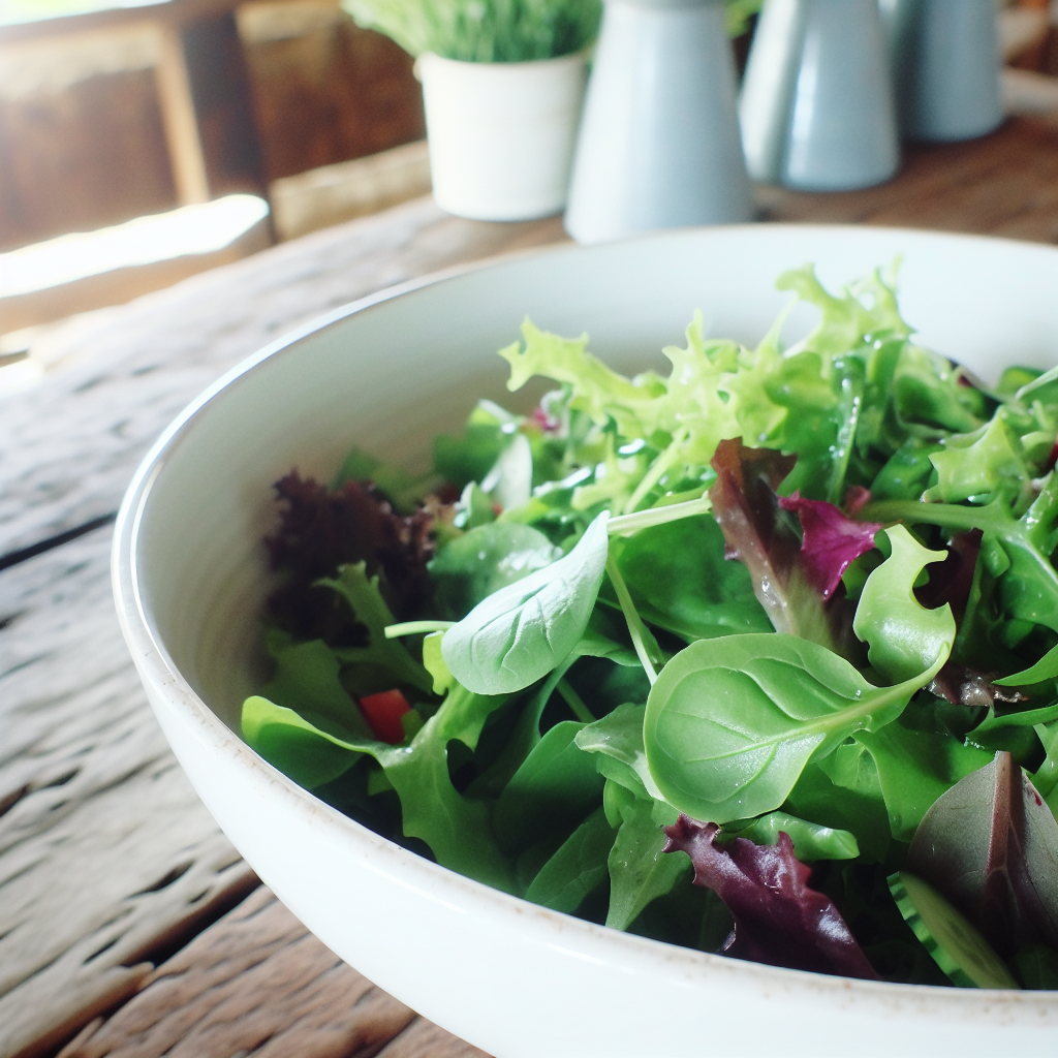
(1) Give me the range from the camera to the cucumber slice located at (948, 935). Answer in cm. Leave out the unit.
Solution: 28.8
(2) please estimate depth for the purple lettuce leaf located at (775, 547)
Answer in cm. Leave out the unit.
Solution: 35.0
(3) At what distance from the camera does the curly green lettuce leaf located at (401, 769) appear? Answer in cm. Leave out the unit.
Solution: 33.7
